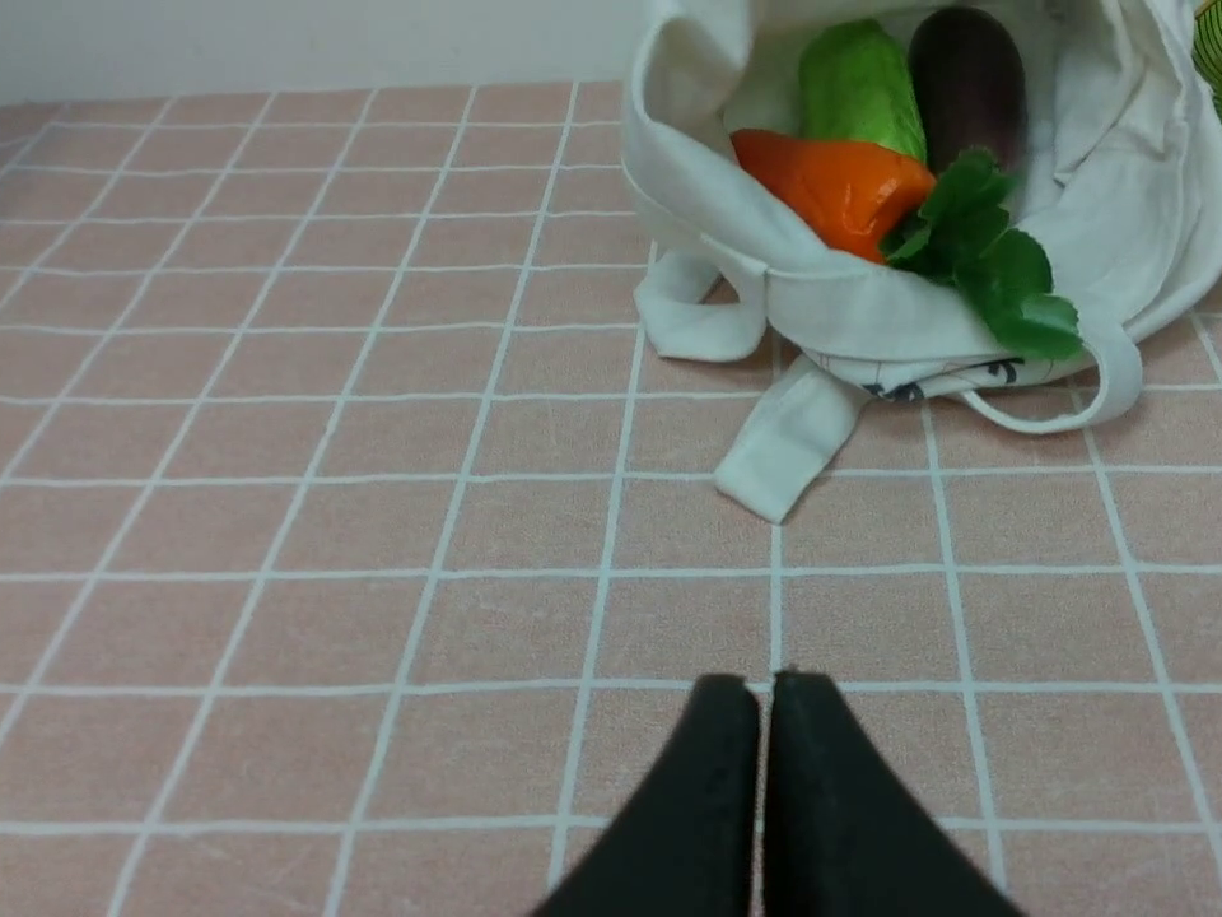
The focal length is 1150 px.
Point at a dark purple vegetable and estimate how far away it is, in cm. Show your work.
Location: (964, 49)
Opposite edges: (916, 101), (1025, 80)
Apparent size = √((1025 − 916)² + (101 − 80)²) = 111 px
Real size ≈ 4.2 cm
Depth = focal length × real size / apparent size = 1150 × 4.2 / 111 = 43.5 cm
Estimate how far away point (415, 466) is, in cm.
35.2
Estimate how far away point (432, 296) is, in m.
0.420
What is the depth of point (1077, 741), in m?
0.271
